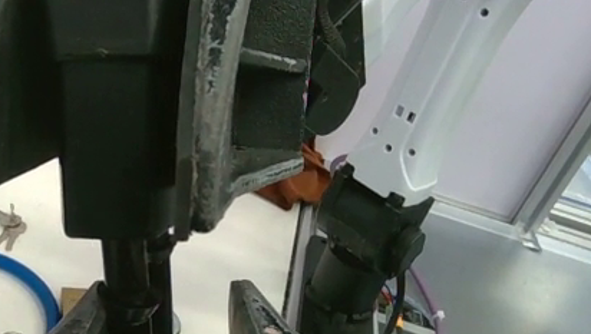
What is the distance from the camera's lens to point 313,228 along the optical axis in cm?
72.6

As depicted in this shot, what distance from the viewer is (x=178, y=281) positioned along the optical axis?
1.860 ft

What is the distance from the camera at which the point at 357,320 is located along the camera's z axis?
57.6cm

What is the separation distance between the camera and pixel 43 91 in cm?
10.6

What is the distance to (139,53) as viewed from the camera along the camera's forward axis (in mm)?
93

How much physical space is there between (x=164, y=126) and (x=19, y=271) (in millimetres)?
464

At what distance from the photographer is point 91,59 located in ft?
0.303

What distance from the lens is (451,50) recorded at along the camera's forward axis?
47.3 cm

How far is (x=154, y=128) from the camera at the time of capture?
96mm

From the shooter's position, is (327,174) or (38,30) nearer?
(38,30)

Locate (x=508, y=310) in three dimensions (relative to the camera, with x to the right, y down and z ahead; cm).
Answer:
(22.5, 15.6, 70.9)

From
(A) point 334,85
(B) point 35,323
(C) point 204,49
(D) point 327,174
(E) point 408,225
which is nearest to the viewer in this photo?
(C) point 204,49

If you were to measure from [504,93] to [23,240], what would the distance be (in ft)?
1.952

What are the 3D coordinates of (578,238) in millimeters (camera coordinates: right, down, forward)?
(381, 101, 925)

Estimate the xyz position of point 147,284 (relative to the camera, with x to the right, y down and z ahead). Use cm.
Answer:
(-2.7, 2.1, 10.9)

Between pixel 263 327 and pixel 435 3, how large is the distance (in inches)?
16.00

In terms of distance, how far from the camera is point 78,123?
0.311 ft

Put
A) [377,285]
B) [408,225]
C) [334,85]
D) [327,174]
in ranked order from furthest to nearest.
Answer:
[327,174] > [377,285] > [408,225] > [334,85]

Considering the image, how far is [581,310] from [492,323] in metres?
0.145

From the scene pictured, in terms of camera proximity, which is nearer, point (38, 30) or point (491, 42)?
point (38, 30)

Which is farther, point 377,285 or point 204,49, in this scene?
point 377,285

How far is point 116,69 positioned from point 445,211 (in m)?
0.810

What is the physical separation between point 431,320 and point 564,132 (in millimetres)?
340
